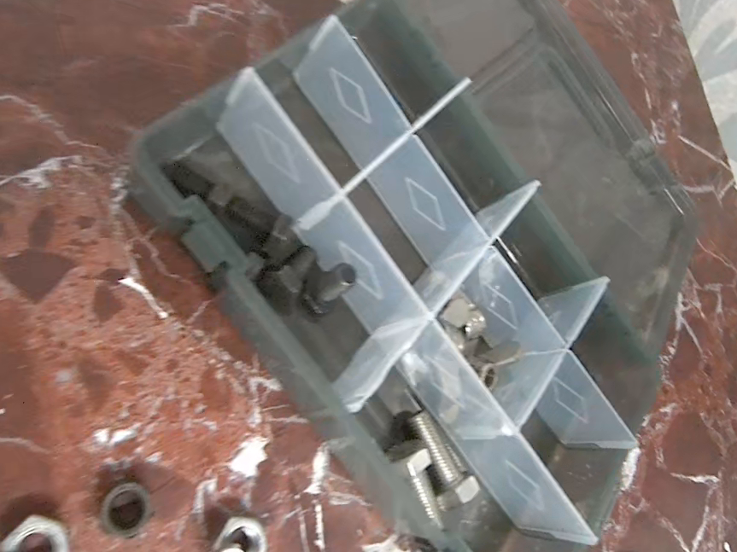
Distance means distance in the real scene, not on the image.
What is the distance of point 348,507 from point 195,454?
0.087 meters

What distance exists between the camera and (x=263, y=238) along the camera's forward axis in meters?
0.302

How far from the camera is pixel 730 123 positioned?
667 millimetres

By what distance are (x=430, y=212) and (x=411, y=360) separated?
0.082 metres

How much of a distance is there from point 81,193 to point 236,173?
0.082 meters

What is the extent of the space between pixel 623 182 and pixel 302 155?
34.1 cm

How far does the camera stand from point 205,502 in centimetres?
27.0

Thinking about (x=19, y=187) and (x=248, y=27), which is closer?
(x=19, y=187)

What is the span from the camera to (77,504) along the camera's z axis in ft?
0.792

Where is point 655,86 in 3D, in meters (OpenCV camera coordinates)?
(0.277, -0.174, 0.581)

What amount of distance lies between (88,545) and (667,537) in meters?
0.390

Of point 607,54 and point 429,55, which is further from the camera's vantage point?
point 607,54

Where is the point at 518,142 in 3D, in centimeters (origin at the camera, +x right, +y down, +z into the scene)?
(11.4, -9.7, 45.1)

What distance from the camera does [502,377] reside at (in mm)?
359

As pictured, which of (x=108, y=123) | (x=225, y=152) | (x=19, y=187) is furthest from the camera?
(x=225, y=152)

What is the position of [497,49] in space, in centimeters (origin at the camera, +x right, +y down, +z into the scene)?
(10.0, -16.8, 46.1)

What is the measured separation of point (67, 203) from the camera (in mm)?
266

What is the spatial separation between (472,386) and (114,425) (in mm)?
176

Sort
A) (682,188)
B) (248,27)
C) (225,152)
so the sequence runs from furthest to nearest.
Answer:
(682,188)
(248,27)
(225,152)

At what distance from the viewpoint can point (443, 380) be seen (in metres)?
0.315

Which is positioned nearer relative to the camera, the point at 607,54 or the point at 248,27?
the point at 248,27

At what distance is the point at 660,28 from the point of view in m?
0.615

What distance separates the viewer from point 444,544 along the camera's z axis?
0.280m
